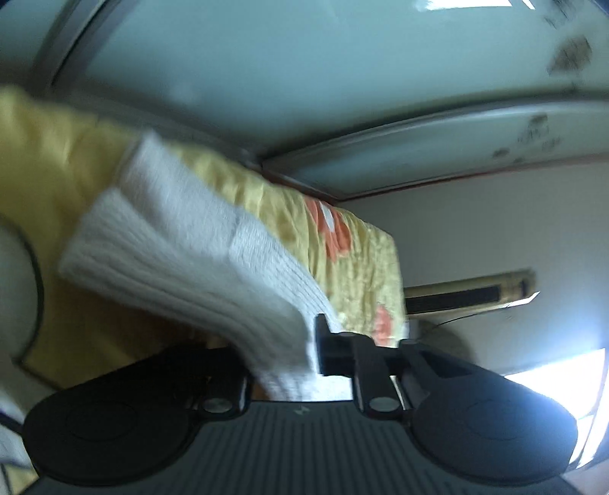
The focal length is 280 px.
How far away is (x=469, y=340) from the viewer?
1.337m

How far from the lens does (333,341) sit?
103 mm

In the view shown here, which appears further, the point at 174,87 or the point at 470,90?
the point at 470,90

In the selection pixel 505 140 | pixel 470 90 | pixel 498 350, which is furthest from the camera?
pixel 498 350

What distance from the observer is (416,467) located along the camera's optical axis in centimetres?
3.9

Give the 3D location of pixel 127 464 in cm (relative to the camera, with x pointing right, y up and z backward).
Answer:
(-3.3, -4.0, -3.5)

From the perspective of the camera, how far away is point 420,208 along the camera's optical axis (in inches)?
58.04

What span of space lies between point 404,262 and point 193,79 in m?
1.368

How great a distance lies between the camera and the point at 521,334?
1218mm

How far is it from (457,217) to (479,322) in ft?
1.937

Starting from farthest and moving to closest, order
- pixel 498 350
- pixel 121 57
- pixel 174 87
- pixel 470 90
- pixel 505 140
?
pixel 498 350 → pixel 505 140 → pixel 470 90 → pixel 174 87 → pixel 121 57

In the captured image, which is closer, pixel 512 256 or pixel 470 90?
pixel 470 90

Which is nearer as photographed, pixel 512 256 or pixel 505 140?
pixel 505 140

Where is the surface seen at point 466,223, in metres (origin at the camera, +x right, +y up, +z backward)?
(0.896, 0.162, -1.359)

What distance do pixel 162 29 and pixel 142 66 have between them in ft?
0.328

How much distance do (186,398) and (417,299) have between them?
3.635 feet

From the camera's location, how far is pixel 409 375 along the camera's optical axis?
75 millimetres

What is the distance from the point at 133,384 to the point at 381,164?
1157 millimetres

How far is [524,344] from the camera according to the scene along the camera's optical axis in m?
1.211

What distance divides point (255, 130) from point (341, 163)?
1.273 feet

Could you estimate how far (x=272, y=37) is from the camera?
385 millimetres

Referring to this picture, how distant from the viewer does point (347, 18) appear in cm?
34.9

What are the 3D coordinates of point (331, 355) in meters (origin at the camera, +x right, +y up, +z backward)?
(0.011, -0.036, -0.097)
